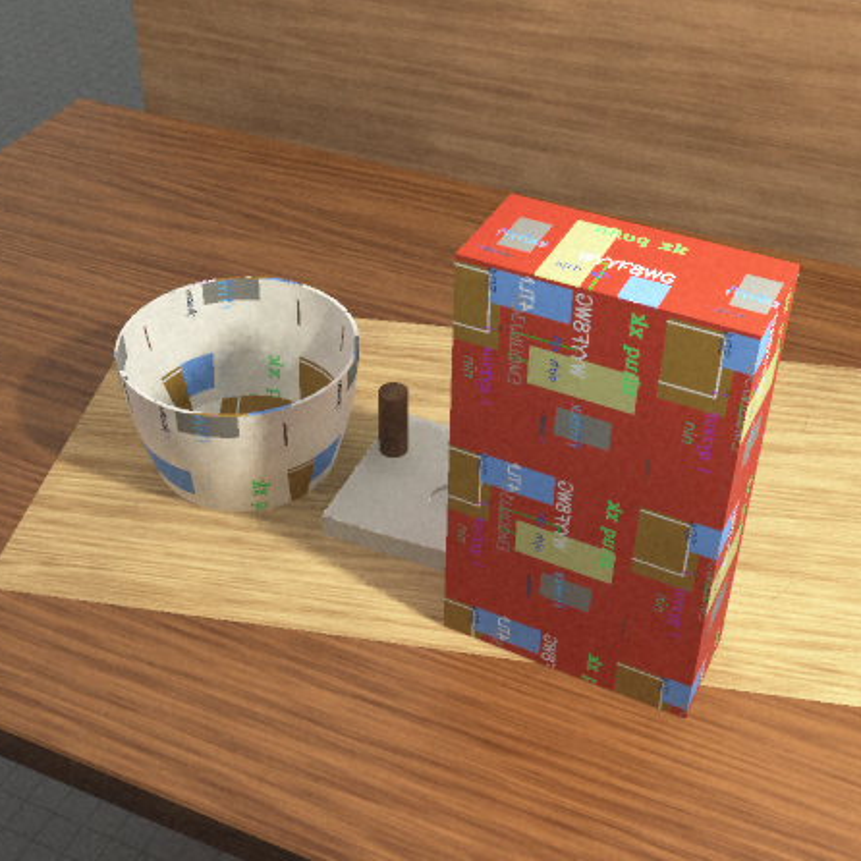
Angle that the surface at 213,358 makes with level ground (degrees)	77 deg
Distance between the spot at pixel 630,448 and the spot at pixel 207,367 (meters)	0.375 meters
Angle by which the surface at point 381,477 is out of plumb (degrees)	90 deg
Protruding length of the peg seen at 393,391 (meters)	0.046 meters
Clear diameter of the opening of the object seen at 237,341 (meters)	0.145 meters
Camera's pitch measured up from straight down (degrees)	51 deg
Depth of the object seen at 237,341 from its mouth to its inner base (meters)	0.085 meters
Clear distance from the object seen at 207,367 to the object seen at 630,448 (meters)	0.108 meters
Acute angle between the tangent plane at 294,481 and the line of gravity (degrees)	15 deg
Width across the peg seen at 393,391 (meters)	0.019 meters
